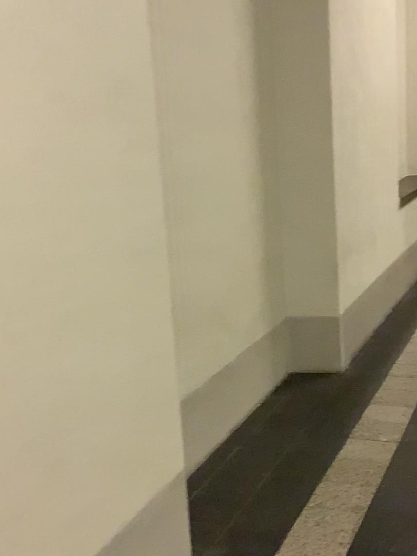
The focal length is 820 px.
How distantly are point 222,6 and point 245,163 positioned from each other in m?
0.67

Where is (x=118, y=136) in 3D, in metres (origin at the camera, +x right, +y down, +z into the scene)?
(-0.22, -0.35, 2.04)

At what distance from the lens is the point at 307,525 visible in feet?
8.56

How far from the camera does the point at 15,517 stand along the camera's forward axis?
1.68 meters

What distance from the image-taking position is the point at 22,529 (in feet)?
5.60

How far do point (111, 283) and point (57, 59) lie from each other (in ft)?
1.82

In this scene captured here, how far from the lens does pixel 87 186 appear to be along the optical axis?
1.91 m

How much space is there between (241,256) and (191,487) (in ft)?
3.54

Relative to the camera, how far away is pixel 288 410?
363cm

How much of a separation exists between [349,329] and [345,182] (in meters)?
0.78

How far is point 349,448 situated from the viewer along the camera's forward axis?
3168 mm

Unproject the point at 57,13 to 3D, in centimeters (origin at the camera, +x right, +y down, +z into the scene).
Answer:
(-33, -58, 178)

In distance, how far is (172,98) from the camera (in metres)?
2.92

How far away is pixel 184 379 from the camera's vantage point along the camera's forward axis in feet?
9.87

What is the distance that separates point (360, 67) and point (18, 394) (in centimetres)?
323

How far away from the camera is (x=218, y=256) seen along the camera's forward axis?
3313mm

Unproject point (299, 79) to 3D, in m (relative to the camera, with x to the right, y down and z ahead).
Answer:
(0.44, -0.96, 3.93)
